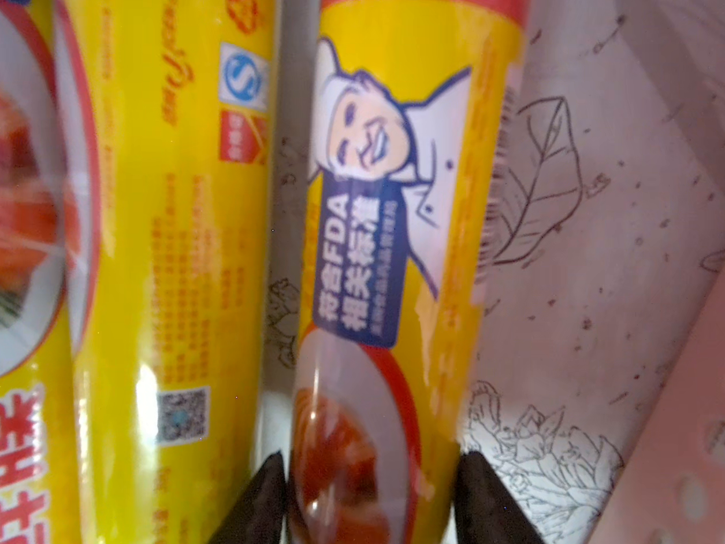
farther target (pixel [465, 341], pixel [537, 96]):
pixel [537, 96]
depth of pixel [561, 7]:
0.090 m
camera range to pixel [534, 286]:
0.106 m
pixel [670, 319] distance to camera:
0.106 m
